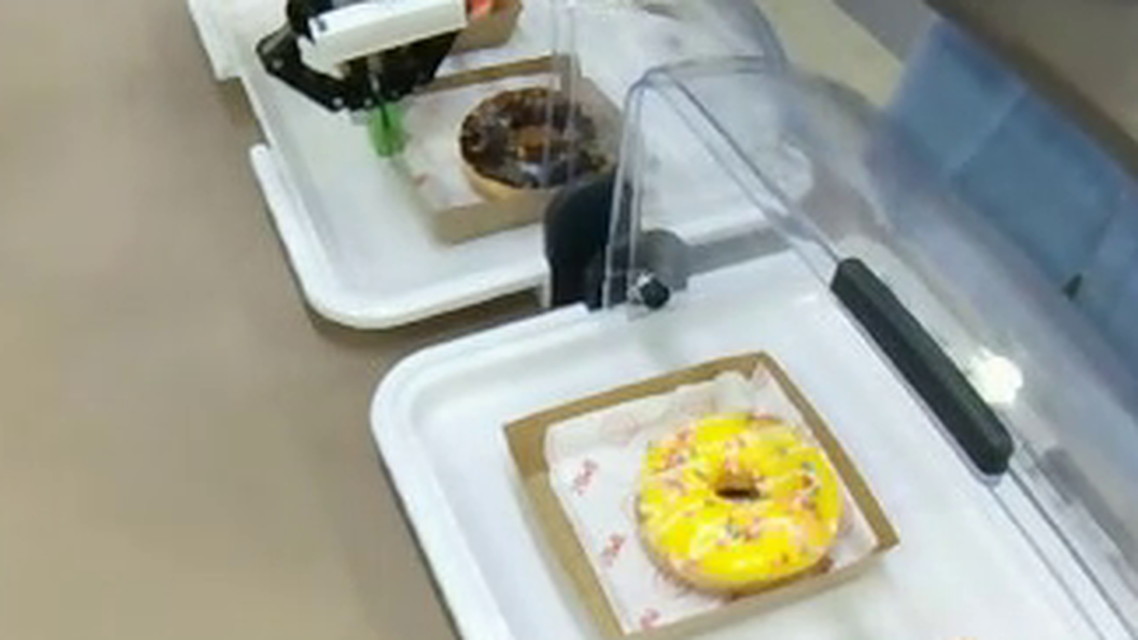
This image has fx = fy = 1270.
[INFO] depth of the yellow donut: 22.1 in
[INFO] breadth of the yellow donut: 3.5 in
